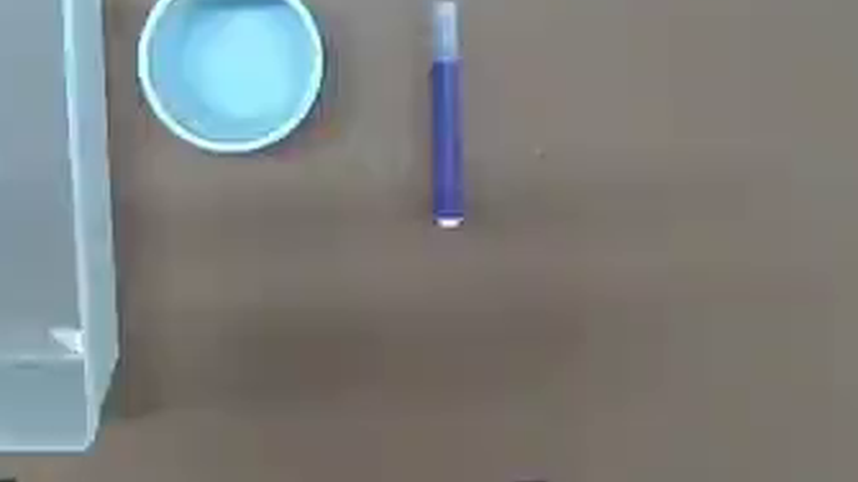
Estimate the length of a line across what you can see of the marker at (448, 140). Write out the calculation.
True size ≈ 13.1 cm
Opposite edges: (448, 1), (448, 226)
Apparent size = 226 - 1 = 225 px
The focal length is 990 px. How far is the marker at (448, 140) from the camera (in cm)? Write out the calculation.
Depth = focal length × true size / apparent size = 990 × 13.1 / 225 = 57.6 cm
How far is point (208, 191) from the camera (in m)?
0.594
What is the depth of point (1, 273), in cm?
60.5
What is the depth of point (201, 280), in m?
0.604
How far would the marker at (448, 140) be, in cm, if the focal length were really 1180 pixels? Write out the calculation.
Depth = focal length × true size / apparent size = 1180 × 13.1 / 225 = 68.7 cm
